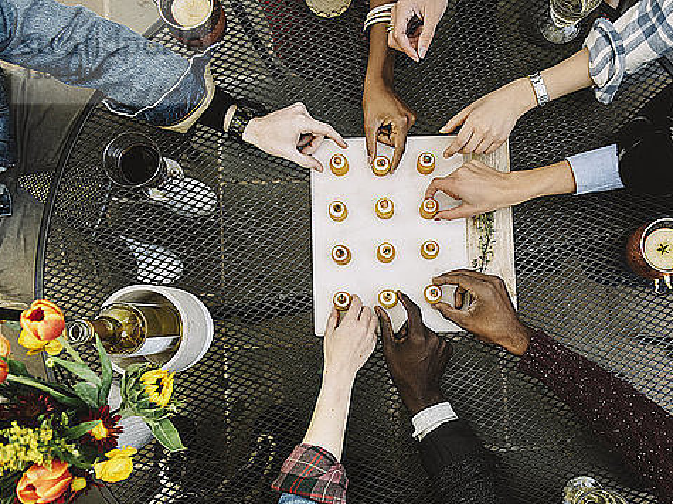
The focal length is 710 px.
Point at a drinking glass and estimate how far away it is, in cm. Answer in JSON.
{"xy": [138, 163], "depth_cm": 114.3}
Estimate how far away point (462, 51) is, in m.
1.226
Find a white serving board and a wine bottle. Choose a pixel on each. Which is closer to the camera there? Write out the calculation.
White serving board: at (383, 230), depth ≈ 117.8 cm
Wine bottle: at (129, 329), depth ≈ 103.3 cm
Comparison: 103.3 < 117.8
Closer to the camera: wine bottle
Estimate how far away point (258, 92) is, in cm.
121.8
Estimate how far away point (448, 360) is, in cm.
117.6
